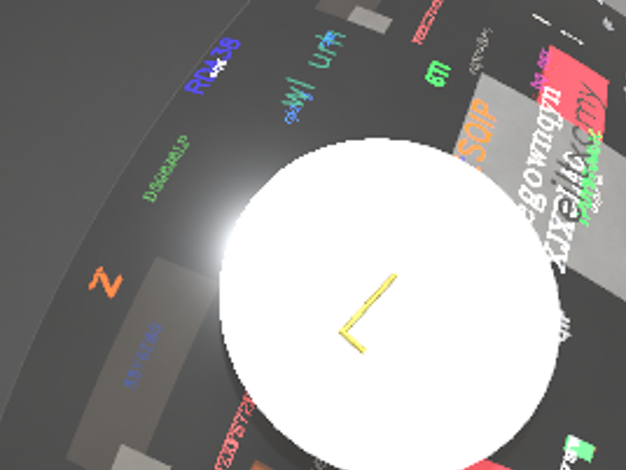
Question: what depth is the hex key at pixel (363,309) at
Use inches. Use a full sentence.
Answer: Looking through the camera, the hex key at pixel (363,309) is about 11.3 inches away.

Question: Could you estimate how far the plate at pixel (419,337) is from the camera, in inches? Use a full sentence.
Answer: From where the picture was taken, the plate at pixel (419,337) is about 11.3 inches away.

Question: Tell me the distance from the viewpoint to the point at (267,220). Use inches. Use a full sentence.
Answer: The image puts the point at (267,220) at a depth of 11.6 inches.

